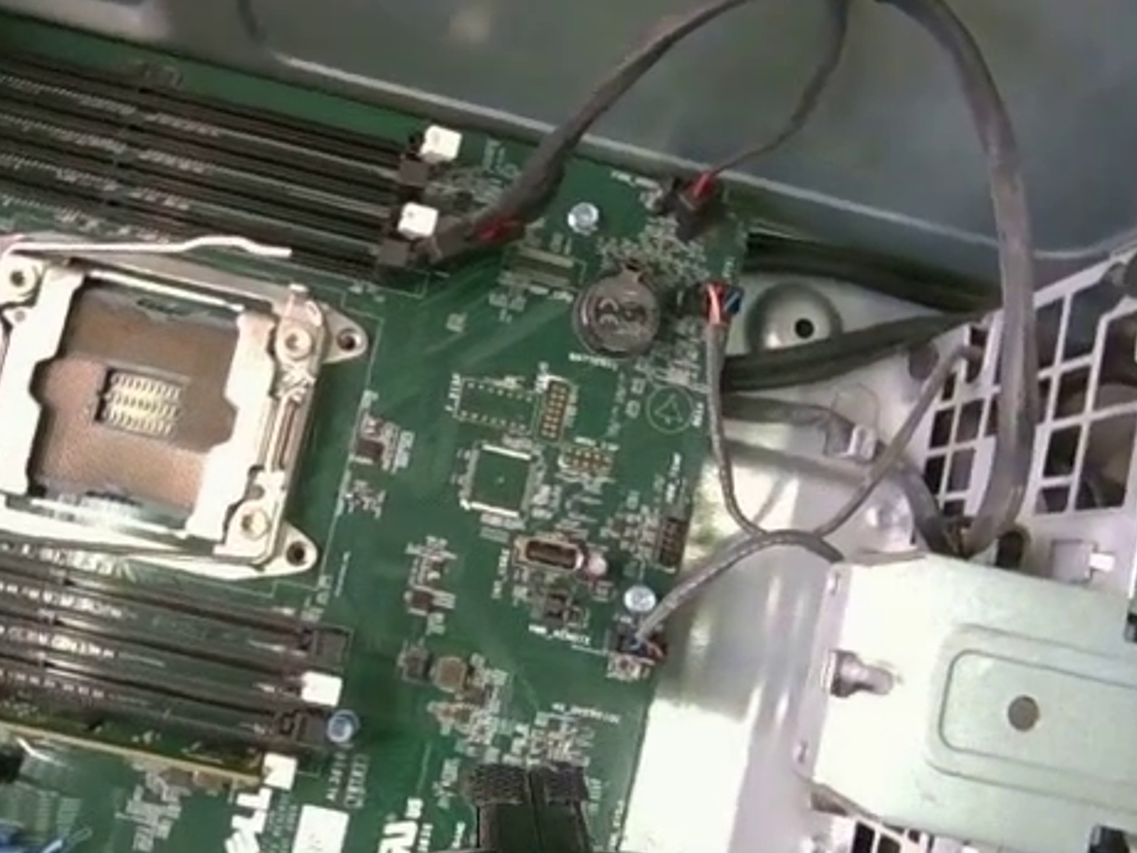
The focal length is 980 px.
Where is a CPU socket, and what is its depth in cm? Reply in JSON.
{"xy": [139, 384], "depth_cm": 24.4}
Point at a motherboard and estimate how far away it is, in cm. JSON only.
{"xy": [161, 525], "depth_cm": 24.1}
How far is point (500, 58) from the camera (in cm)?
22.7
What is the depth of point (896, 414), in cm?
28.0
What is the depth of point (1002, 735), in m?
0.174
